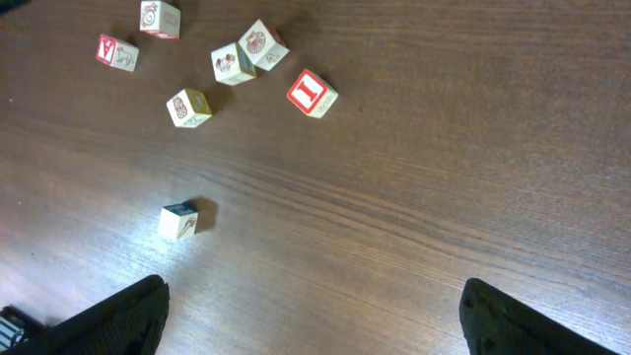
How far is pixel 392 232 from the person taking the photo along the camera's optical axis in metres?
0.295

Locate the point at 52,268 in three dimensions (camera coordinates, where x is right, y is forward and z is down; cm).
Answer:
(-41.8, 50.9, 14.8)

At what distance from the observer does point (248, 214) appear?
0.355 metres

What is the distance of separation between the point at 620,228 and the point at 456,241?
110mm

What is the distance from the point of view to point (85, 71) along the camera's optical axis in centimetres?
44.4

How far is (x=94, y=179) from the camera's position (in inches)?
17.84

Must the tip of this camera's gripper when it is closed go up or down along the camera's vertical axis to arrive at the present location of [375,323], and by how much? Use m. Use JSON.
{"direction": "down", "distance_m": 0.108}

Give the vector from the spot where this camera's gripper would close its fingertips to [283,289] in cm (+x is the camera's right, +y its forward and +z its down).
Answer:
(-3.1, 25.0, 8.7)

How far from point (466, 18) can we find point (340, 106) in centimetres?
12.6

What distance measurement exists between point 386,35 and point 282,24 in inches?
4.25

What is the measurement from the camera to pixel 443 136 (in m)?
0.273

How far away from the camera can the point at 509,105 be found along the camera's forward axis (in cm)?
25.2

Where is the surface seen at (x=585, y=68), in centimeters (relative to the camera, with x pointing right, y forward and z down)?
(20.0, 23.2, -7.9)

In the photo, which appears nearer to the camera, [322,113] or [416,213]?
[416,213]

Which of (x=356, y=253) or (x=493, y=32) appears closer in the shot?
(x=493, y=32)

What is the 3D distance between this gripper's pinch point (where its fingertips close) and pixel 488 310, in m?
0.047

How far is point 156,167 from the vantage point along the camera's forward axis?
404 mm

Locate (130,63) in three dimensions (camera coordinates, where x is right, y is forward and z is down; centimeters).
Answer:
(-22.9, 40.0, -14.2)

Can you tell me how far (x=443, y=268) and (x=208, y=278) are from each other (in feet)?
0.872

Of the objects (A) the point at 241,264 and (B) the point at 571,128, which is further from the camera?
(A) the point at 241,264

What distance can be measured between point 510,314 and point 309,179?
25.8 centimetres

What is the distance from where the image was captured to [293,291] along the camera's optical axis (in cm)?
34.0

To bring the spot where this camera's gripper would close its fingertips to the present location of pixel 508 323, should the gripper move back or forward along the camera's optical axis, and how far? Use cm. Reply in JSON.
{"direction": "back", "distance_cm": 2.2}

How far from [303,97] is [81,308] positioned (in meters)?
0.486

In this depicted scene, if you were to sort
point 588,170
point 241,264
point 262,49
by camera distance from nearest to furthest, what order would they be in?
point 588,170 < point 262,49 < point 241,264

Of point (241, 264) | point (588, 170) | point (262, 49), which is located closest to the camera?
point (588, 170)

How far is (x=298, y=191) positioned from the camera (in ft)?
1.081
